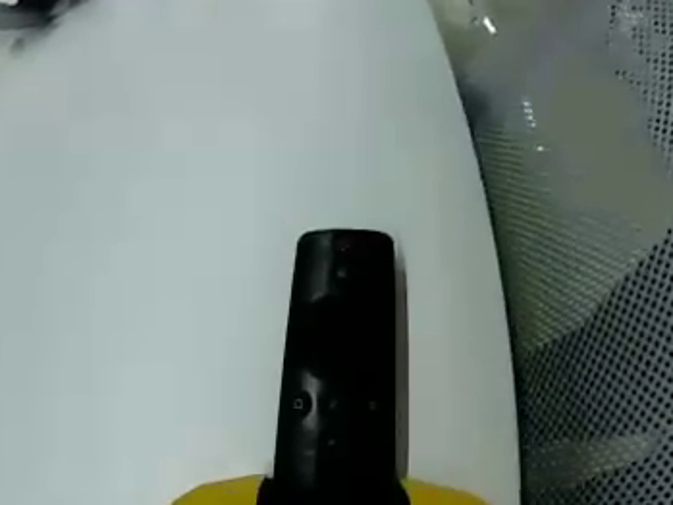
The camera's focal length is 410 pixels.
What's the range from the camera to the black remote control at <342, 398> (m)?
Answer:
Approximately 0.114 meters
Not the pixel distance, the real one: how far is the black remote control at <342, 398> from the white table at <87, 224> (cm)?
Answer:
Approximately 15.9 centimeters
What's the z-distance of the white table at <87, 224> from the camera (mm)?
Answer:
Approximately 183 millimeters
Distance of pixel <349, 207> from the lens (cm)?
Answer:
Approximately 18.1 centimeters
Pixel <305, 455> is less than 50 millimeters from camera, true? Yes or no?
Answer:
No
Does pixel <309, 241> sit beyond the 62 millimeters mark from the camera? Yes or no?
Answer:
Yes
